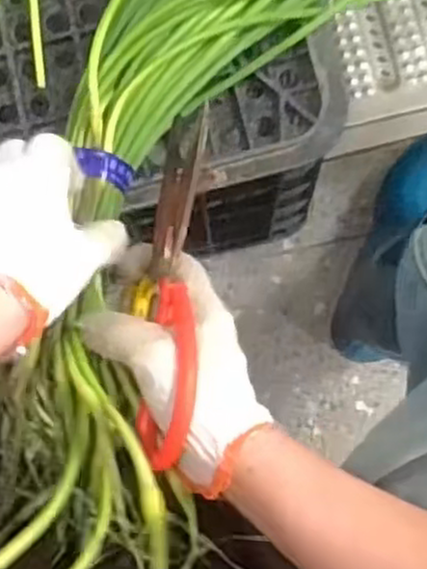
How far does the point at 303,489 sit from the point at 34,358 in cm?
16.2

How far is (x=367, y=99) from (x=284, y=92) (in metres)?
0.295

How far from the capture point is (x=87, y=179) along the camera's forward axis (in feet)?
1.544

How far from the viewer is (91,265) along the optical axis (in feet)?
1.366

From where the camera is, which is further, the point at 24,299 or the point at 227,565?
the point at 227,565

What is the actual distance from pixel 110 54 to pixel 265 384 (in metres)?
0.392

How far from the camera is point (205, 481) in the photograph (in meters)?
0.392

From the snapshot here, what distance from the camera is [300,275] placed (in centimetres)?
77.8

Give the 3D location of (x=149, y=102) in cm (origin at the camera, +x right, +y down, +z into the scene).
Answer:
(-4.1, -11.5, 48.8)

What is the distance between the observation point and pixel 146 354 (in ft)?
1.285

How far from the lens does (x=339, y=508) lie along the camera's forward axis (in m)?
0.358

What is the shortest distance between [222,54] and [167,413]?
24.7cm

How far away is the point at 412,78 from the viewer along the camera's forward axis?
798 millimetres

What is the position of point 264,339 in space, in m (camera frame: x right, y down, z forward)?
(0.049, 0.054, 0.772)

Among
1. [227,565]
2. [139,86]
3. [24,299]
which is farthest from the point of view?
[139,86]

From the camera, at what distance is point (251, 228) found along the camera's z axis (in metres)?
0.719

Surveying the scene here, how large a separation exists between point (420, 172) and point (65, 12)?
359mm

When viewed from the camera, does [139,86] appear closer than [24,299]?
No

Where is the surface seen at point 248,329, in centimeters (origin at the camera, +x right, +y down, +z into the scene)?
(3.3, 4.5, 77.4)

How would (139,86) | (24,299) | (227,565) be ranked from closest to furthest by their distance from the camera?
(24,299)
(227,565)
(139,86)

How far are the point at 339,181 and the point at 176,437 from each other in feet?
1.557

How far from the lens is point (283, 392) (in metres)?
0.766
